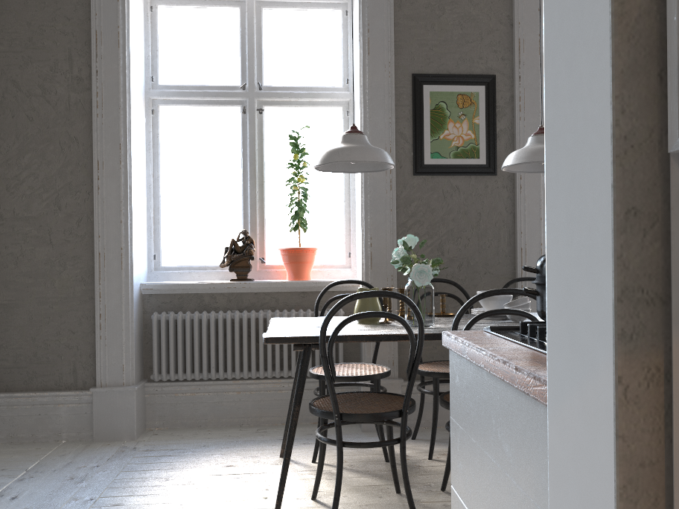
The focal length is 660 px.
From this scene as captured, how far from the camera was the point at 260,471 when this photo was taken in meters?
3.21

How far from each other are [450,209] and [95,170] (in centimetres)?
211

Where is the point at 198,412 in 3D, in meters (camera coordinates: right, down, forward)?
(-0.88, 0.98, 4.11)

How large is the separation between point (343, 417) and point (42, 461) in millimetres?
1909

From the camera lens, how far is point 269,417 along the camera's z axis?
4133 mm

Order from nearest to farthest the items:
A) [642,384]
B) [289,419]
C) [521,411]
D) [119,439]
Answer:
[642,384] < [521,411] < [289,419] < [119,439]

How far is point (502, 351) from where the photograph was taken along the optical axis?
1.19m

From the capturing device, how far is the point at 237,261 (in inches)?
163

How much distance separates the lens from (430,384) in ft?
12.2

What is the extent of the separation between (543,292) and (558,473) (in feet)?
2.18

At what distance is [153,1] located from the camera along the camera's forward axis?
14.2 feet

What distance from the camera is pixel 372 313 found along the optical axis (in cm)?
242

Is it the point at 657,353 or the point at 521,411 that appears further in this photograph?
the point at 521,411

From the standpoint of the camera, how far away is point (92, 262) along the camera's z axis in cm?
389

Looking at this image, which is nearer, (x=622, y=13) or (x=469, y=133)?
(x=622, y=13)

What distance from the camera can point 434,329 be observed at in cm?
280

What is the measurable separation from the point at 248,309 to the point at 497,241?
1.61m

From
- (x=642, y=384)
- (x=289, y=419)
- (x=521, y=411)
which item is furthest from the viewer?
(x=289, y=419)

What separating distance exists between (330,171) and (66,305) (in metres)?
1.82

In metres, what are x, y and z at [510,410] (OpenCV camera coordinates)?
(0.28, 0.26, 1.08)

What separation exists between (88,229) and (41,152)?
20.4 inches

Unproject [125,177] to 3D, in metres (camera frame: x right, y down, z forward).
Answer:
(-1.24, -0.45, 3.88)
